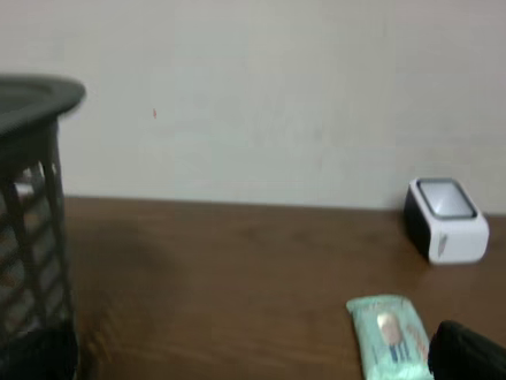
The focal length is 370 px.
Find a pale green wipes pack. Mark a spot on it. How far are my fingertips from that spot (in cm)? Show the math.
Where the fingertips would meet: at (247, 340), depth: about 9.5 cm
Pale green wipes pack: at (390, 329), depth: about 38.6 cm
Ahead = object depth - fingertip depth = 38.6 - 9.5 = 29.1 cm
Right of the fingertips: about 14.5 cm
Down from the fingertips: about 9.3 cm
Total distance = sqrt(ahead^2 + right^2 + down^2) = sqrt(29.1^2 + 14.5^2 + 9.3^2) = 33.8 cm
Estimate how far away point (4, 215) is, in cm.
19.9
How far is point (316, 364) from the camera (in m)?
0.388
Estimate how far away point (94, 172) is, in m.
0.673
